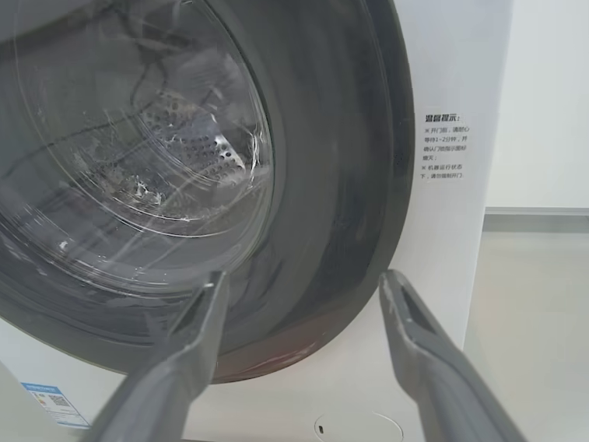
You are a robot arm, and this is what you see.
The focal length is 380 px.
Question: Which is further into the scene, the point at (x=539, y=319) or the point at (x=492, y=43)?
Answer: point at (x=539, y=319)

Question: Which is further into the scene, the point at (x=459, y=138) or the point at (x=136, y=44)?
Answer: point at (x=136, y=44)

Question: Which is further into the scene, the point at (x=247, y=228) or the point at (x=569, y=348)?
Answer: point at (x=569, y=348)

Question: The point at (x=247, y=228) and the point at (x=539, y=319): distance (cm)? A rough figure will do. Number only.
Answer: 65

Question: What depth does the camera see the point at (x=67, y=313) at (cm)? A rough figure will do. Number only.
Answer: 42

